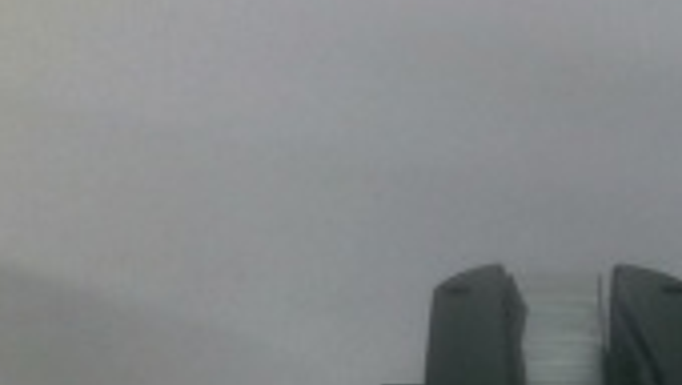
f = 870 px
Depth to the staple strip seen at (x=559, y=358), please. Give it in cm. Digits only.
9.0
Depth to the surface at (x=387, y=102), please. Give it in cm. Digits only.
14.1
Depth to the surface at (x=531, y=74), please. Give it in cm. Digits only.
14.0
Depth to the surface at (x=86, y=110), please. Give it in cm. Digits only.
15.0
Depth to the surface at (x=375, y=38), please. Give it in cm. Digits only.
15.0
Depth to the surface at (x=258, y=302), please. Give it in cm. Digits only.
12.2
